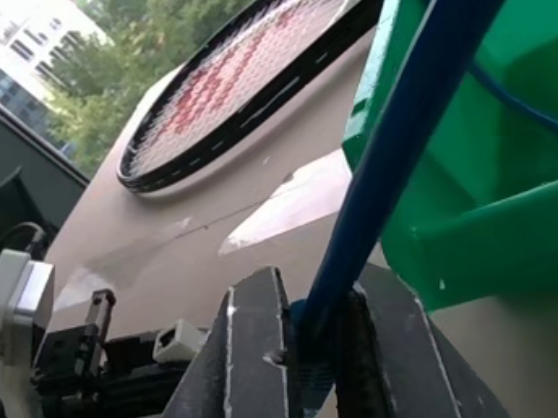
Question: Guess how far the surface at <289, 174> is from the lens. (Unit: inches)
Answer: about 17 inches

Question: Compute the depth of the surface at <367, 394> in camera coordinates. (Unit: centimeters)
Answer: about 7 centimeters

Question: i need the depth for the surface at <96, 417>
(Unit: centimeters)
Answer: about 32 centimeters

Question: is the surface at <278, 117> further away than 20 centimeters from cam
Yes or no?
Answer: yes

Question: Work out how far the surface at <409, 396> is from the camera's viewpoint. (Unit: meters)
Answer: about 0.07 meters

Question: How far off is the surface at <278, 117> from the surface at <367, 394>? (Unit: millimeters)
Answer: about 468 millimeters

